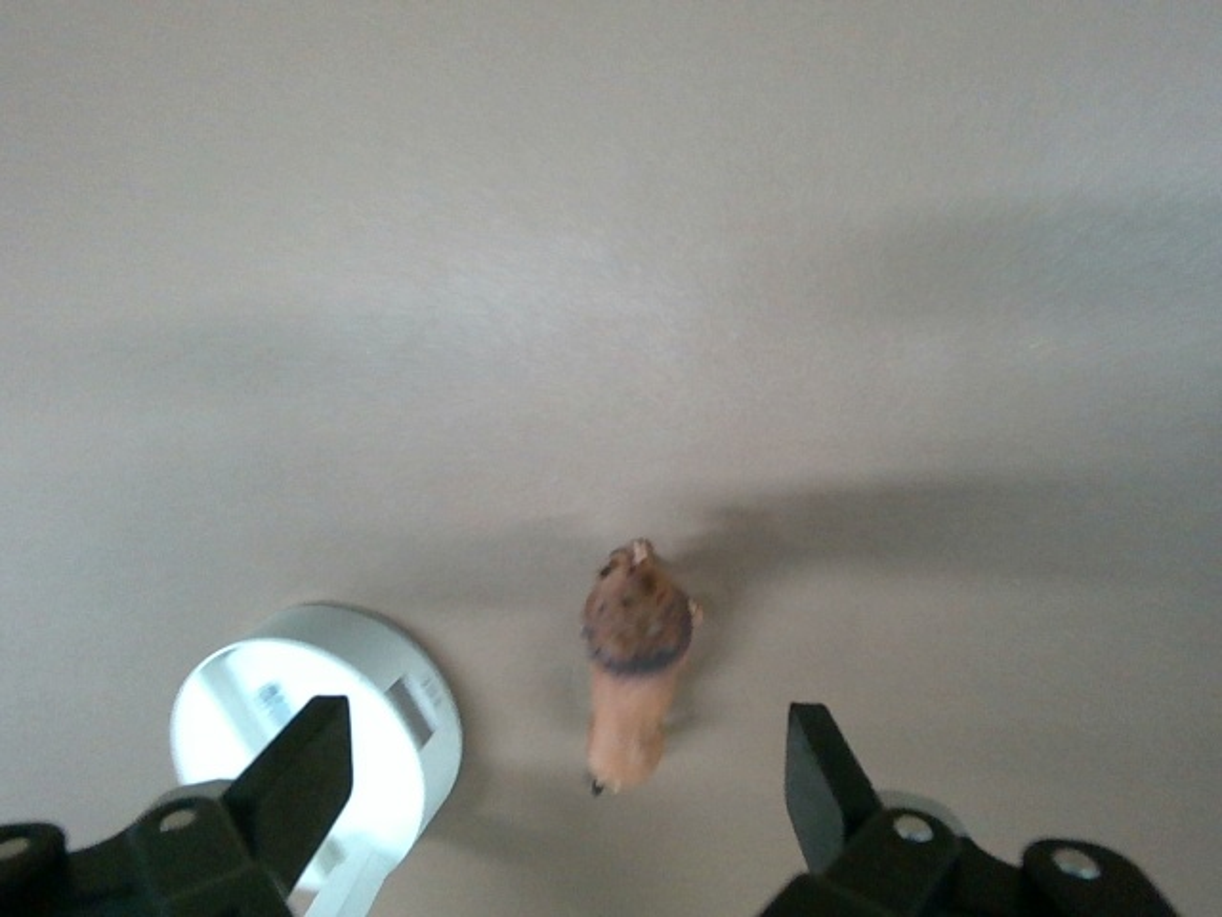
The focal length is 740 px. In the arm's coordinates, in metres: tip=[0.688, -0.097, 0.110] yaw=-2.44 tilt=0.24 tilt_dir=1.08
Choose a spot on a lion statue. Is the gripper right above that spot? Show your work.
Lion statue: pixel (636, 660)
Going straight down, the gripper lands at: (624, 646)
Offset right in the picture ≈ 0.003 m
Offset up in the picture ≈ -0.004 m
Picture right, in the arm's axes = (cos(yaw), sin(yaw)) = (cos(-2.44), sin(-2.44)) = (-0.764, -0.645)
Picture up, in the arm's axes = (-sin(yaw), cos(yaw)) = (0.645, -0.764)
Move = offset right * picture right + offset up * picture up = 0.003 * (-0.764, -0.645) + (-0.004) * (0.645, -0.764) = (-0.005, 0.001) m
New position = tip + move = (0.688, -0.097) + (-0.005, 0.001) = (0.683, -0.096) m
Length of the move = sqrt((-0.005)^2 + 0.001^2) = 0.005 m
Lined up (within 0.02 m)? 0.005 < 0.02, so yes
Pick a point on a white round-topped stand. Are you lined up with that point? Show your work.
White round-topped stand: pixel (386, 761)
Going straight down, the gripper lands at: (624, 646)
Offset right in the picture ≈ -0.107 m
Offset up in the picture ≈ -0.074 m
Picture right, in the arm's axes = (cos(yaw), sin(yaw)) = (cos(-2.44), sin(-2.44)) = (-0.764, -0.645)
Picture up, in the arm's axes = (-sin(yaw), cos(yaw)) = (0.645, -0.764)
Move = offset right * picture right + offset up * picture up = -0.107 * (-0.764, -0.645) + (-0.074) * (0.645, -0.764) = (0.034, 0.126) m
New position = tip + move = (0.688, -0.097) + (0.034, 0.126) = (0.722, 0.029) m
Length of the move = sqrt(0.034^2 + 0.126^2) = 0.131 m
Lined up (within 0.02 m)? 0.131 >= 0.02, so no
